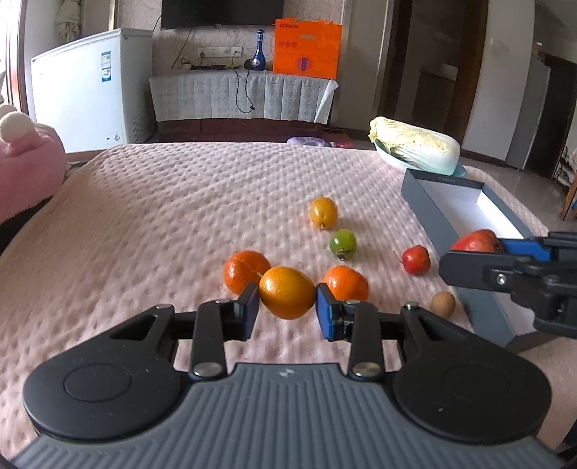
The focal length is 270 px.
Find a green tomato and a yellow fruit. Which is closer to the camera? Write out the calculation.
Green tomato: pixel (343, 241), depth ≈ 26.0 cm
Yellow fruit: pixel (285, 290), depth ≈ 13.8 cm
Depths: 13.8 < 26.0
Answer: yellow fruit
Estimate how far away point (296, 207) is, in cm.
33.9
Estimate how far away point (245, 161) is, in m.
0.441
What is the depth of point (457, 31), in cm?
234.9
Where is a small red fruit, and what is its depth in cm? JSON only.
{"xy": [415, 259], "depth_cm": 24.3}
